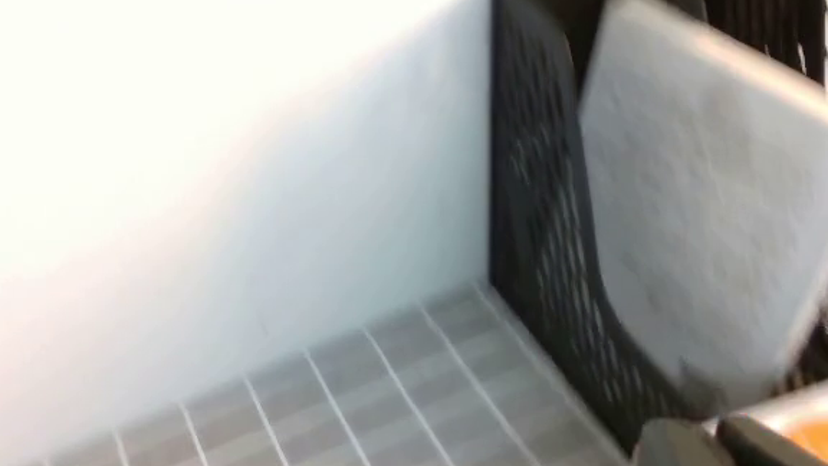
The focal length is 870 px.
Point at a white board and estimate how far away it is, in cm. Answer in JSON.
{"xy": [705, 135], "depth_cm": 48.9}
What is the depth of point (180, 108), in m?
0.49
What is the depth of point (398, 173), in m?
0.60
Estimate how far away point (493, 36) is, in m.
0.56
